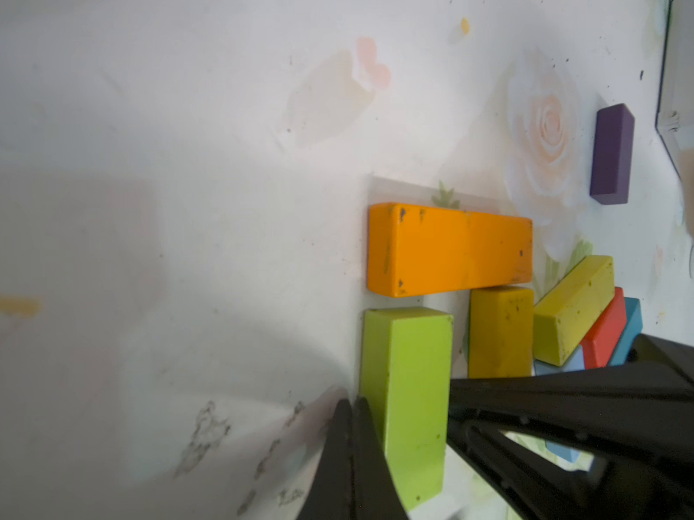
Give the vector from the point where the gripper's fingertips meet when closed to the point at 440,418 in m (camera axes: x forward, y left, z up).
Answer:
(0.004, -0.029, -0.003)

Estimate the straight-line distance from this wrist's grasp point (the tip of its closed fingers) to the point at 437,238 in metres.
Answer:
0.062

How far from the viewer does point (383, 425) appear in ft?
0.294

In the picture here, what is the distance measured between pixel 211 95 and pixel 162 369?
2.47 inches

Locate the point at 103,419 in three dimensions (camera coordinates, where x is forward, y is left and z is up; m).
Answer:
(0.065, 0.052, -0.032)

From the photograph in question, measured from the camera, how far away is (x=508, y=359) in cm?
12.6

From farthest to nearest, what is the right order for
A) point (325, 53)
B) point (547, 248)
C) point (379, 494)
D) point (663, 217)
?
point (663, 217) > point (547, 248) > point (325, 53) > point (379, 494)

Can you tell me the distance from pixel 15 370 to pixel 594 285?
24.9 centimetres

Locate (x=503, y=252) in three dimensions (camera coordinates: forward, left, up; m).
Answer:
(0.121, -0.066, 0.003)

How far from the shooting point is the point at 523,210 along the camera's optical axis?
155mm

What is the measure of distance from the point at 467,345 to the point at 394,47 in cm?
11.8

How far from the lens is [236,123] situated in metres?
0.075

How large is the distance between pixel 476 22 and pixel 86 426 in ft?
0.605

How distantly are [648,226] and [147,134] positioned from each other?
16.42 inches

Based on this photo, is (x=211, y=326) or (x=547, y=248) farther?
(x=547, y=248)

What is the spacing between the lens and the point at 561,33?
0.557 feet

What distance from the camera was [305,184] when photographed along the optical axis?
8.6 cm

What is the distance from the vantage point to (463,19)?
12.1 cm

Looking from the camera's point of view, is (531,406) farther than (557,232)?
No

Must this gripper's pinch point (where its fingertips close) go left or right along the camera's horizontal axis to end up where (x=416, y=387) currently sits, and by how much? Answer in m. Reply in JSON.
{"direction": "right", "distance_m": 0.020}

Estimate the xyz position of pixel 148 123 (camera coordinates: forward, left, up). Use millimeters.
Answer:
(66, 44, 29)

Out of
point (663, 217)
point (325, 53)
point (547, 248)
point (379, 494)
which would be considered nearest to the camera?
point (379, 494)

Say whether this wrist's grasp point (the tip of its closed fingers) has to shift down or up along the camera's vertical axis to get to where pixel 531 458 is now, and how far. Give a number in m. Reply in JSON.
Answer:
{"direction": "down", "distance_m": 0.022}

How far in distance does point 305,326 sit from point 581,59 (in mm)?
243

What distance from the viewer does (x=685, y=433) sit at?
0.079m

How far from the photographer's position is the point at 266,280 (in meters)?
0.082

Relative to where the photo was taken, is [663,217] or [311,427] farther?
[663,217]
